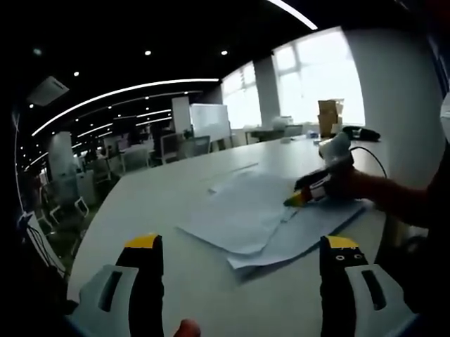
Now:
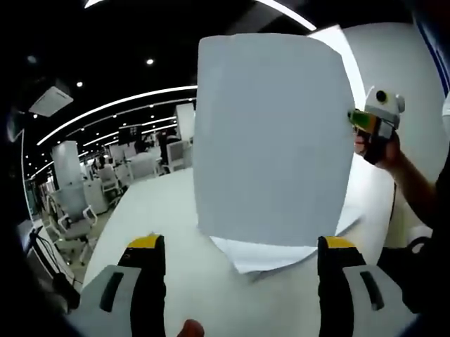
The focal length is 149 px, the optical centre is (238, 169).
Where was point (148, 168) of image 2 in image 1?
[141, 159]
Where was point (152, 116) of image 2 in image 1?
[147, 109]
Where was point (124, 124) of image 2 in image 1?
[119, 115]
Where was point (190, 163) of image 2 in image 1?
[183, 156]
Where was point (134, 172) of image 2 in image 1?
[127, 164]
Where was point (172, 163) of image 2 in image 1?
[165, 155]
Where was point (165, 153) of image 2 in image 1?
[158, 145]
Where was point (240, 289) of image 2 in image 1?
[235, 286]
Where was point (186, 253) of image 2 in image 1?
[177, 247]
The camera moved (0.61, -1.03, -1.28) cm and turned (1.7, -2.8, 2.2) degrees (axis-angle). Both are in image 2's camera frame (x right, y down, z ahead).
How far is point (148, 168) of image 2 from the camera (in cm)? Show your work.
Match in image 1: (141, 159)
Lens distortion: too large to triangulate
Depth ≈ 201.0 cm
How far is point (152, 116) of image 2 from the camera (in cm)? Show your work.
Match in image 1: (147, 109)
Lens distortion: too large to triangulate
Depth ≈ 505.0 cm
